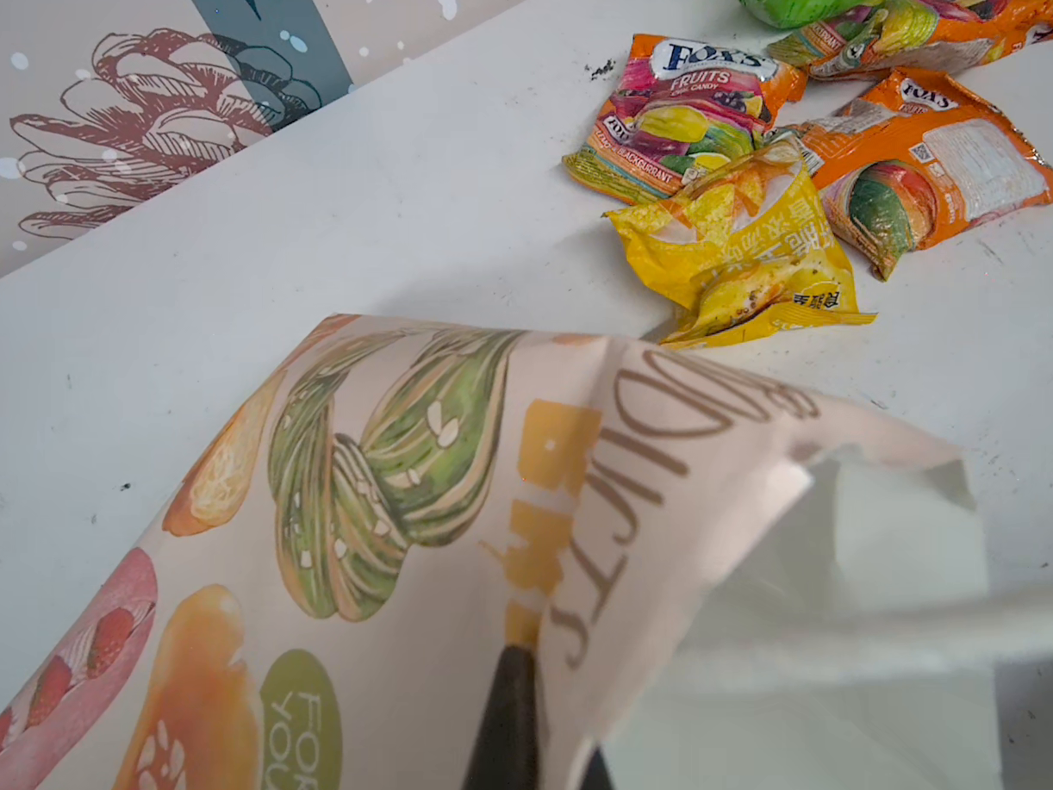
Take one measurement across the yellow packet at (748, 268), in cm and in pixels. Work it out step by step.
Physical span ≈ 9.3 cm
Edges: (708, 175), (776, 332)
Apparent span = √((776 - 708)² + (332 - 175)²) = 171 px
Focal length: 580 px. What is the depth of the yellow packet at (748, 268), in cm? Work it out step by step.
Distance from the camera = focal length × physical span / apparent span = 580 × 9.3 / 171 = 31.5 cm
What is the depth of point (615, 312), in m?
0.376
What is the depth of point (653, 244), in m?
0.342
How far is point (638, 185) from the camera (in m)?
0.400
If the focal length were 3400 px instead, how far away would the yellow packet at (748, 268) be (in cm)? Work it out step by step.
Distance from the camera = focal length × physical span / apparent span = 3400 × 9.3 / 171 = 184.9 cm
